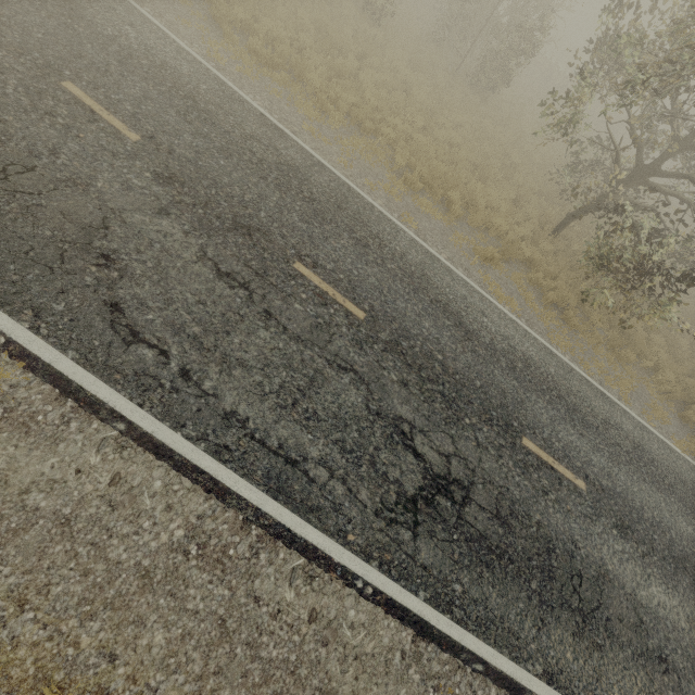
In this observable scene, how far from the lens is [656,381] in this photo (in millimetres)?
11906

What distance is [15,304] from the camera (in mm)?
4230

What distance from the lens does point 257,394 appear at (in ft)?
16.5

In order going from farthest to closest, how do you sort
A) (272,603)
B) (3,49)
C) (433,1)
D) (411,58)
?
(433,1)
(411,58)
(3,49)
(272,603)

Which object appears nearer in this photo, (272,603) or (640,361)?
(272,603)

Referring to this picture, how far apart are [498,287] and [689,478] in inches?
290

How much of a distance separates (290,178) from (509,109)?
57.3ft

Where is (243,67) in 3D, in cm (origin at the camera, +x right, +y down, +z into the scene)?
(-281, -758, 941)

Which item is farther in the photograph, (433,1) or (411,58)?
(433,1)

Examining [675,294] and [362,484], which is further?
[675,294]

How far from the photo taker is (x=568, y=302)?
11.1 meters

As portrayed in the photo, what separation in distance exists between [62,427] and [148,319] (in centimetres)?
163

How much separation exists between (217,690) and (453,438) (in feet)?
15.2

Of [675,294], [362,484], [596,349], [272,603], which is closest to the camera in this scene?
[272,603]

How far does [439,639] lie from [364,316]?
5.04m

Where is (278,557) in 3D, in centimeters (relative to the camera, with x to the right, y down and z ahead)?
(-87, 264, 436)

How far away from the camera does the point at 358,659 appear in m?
4.27

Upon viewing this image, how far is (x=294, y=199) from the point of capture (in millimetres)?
7395

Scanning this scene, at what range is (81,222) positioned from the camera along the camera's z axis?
503cm

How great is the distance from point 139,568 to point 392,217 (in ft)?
27.9

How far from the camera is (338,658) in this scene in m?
4.18

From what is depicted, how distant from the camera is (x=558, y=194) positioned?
15672 mm
